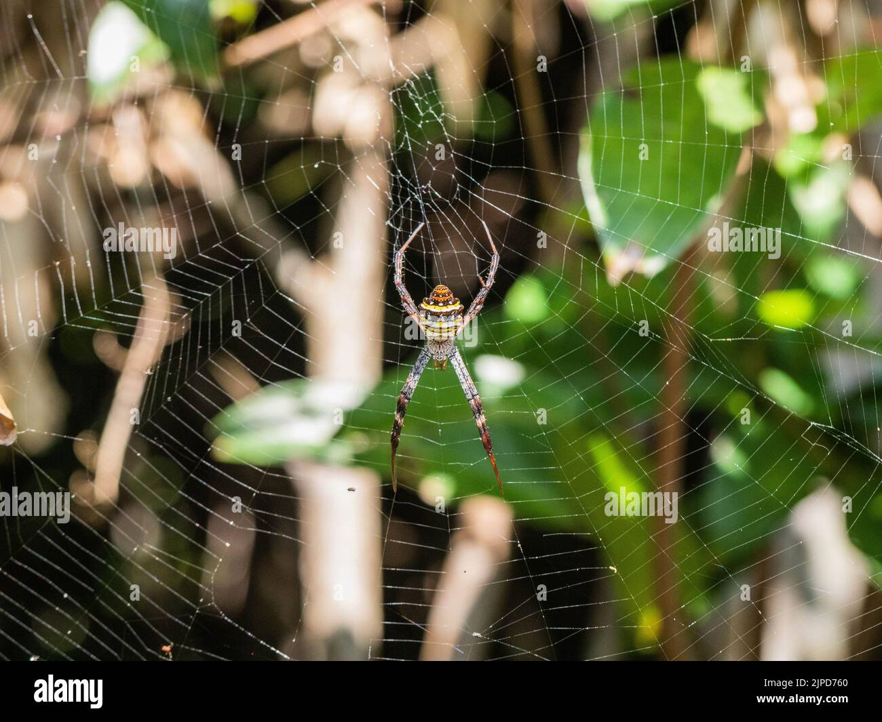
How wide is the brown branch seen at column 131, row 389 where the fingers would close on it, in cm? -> 0.8 centimeters
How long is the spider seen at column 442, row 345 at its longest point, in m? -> 0.066 meters
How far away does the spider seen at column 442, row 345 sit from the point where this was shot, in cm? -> 24.6 centimeters
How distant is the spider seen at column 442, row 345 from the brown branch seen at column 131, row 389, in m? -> 0.092 meters
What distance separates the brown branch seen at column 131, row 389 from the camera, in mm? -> 274 millimeters
